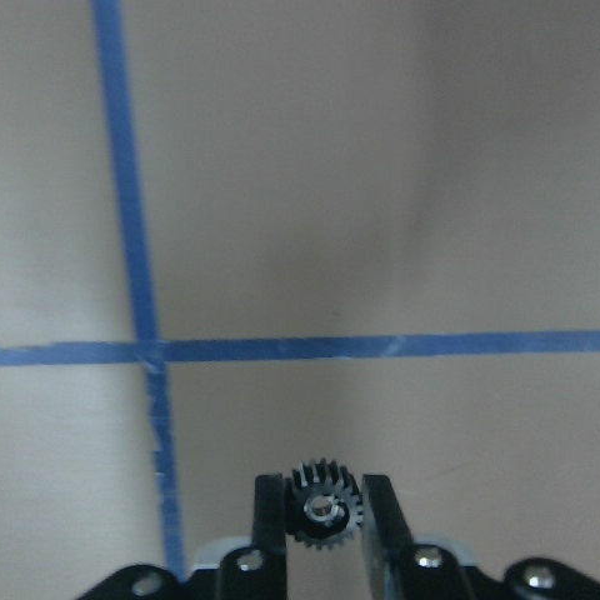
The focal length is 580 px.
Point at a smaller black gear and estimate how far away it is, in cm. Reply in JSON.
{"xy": [321, 496], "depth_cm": 14.5}
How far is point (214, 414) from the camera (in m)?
0.256
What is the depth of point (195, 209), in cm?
22.9
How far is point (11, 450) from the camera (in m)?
0.256
